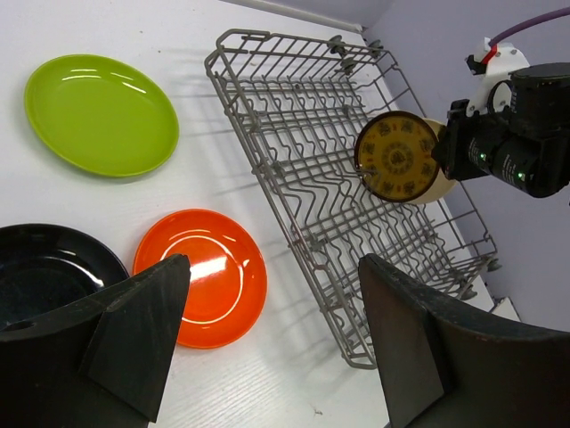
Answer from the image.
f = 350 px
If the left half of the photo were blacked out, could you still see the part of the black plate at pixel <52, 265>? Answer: no
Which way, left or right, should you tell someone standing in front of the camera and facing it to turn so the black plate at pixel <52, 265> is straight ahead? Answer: right
